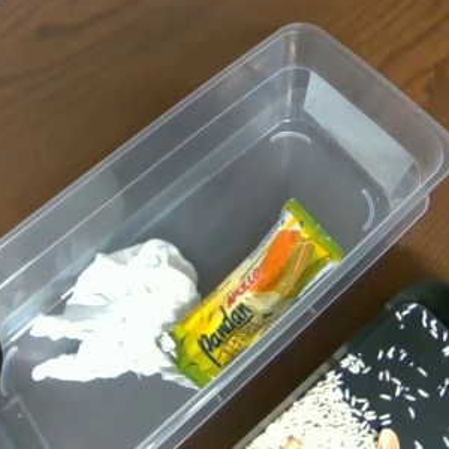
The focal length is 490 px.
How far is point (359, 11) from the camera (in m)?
0.436
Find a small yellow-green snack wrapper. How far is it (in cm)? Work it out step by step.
Position in the image: (298, 253)
Edges: (178, 366), (318, 227)
Size in pixels = √((318 − 178)² + (366 − 227)²) = 197 px
Actual size ≈ 13.2 cm
Depth = focal length × actual size / size in pixels = 490 × 13.2 / 197 = 32.8 cm
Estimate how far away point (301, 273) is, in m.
0.333
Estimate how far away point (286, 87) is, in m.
0.347
